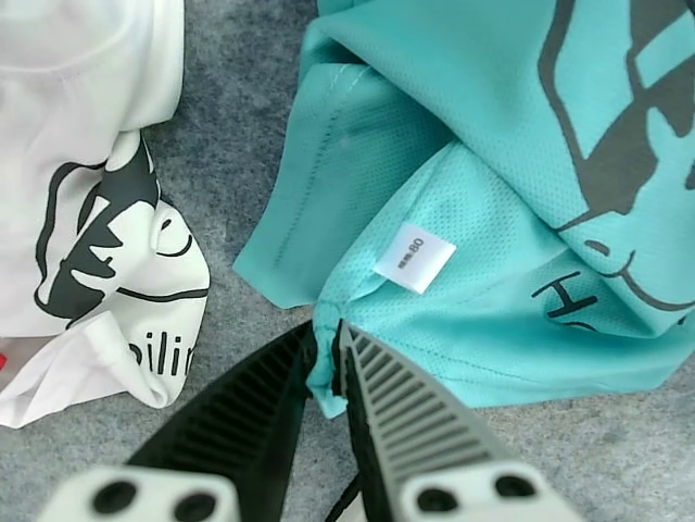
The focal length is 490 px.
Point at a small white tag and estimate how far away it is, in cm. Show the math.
Location: (418, 255)
Endpoints: (392, 243), (437, 274)
Size in pixels = √((437 - 392)² + (274 - 243)²) = 55 px
Real size ≈ 1.6 cm
Distance = focal length × real size / size in pixels = 490 × 1.6 / 55 = 14.3 cm
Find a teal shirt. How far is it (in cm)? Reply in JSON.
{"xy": [519, 129], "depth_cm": 14.0}
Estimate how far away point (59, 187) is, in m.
0.177
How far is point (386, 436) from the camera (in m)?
0.089
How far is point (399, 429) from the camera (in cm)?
9.1
